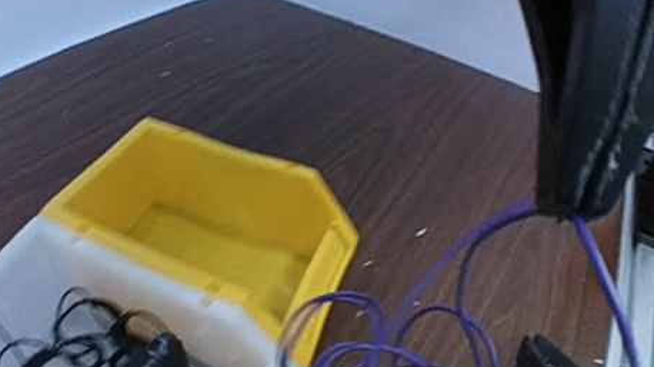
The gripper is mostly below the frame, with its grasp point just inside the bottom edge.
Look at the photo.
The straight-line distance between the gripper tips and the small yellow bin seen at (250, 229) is 27.9 centimeters.
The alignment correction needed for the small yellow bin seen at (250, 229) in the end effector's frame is 7.7 centimeters to the left and 14.1 centimeters down.
